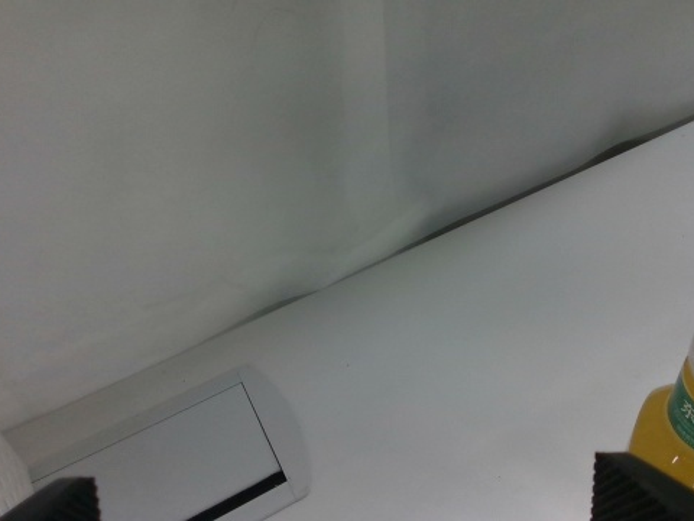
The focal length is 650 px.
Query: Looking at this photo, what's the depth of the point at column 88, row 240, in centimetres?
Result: 40.7 cm
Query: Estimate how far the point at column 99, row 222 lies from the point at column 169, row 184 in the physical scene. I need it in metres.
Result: 0.047 m
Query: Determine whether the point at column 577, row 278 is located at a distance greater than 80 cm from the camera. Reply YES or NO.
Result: NO
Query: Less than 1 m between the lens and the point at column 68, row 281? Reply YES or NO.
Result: YES
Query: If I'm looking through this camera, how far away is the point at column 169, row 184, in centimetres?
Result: 40.7 cm
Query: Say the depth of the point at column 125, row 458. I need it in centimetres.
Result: 46.8 cm
